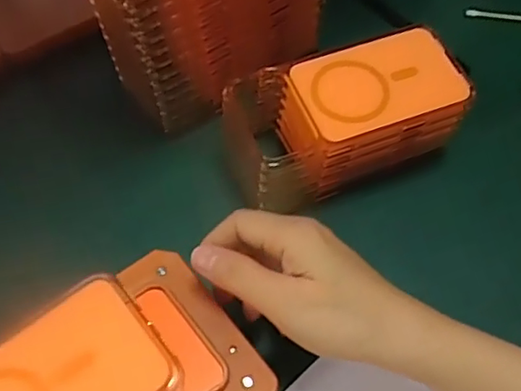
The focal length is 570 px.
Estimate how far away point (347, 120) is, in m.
0.388
